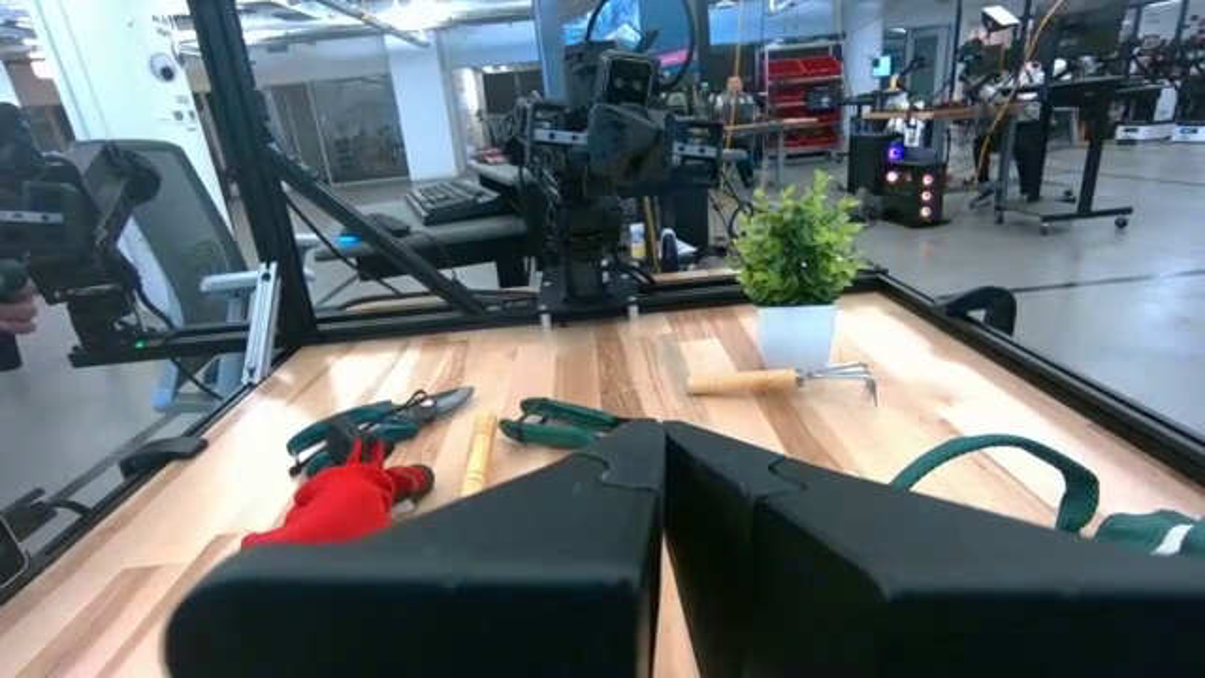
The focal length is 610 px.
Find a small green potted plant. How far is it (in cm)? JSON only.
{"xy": [801, 262], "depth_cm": 51.7}
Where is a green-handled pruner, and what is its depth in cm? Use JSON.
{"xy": [571, 424], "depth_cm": 50.6}
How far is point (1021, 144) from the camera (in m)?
4.348
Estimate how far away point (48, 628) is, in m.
0.339
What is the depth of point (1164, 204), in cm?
454.3
